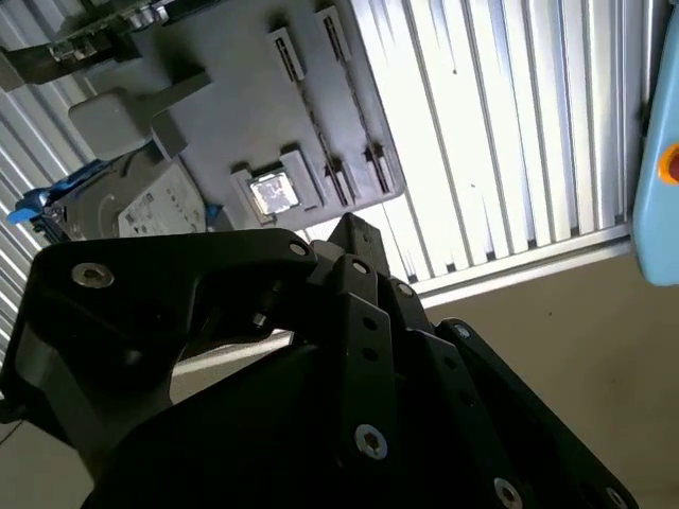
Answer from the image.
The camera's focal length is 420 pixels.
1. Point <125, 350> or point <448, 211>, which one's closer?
It looks like point <125, 350> is nearer.
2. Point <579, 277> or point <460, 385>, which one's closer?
It looks like point <460, 385> is nearer.
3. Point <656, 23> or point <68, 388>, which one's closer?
It looks like point <68, 388> is nearer.
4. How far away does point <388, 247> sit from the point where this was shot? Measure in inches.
That's 16.1 inches.
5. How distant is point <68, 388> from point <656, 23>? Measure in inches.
I get 16.1 inches.
